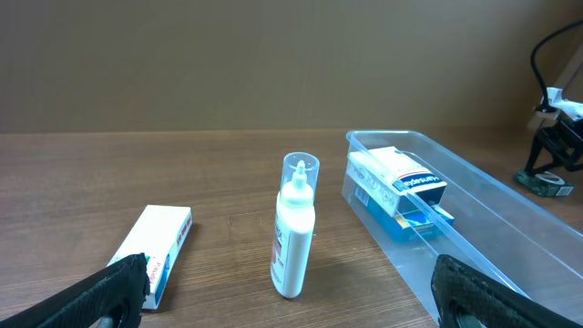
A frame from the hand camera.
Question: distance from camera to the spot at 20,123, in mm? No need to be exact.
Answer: 504mm

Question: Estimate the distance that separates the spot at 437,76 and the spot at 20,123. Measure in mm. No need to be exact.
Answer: 871mm

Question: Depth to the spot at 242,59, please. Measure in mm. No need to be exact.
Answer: 565mm

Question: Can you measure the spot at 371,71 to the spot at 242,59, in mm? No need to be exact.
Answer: 290mm

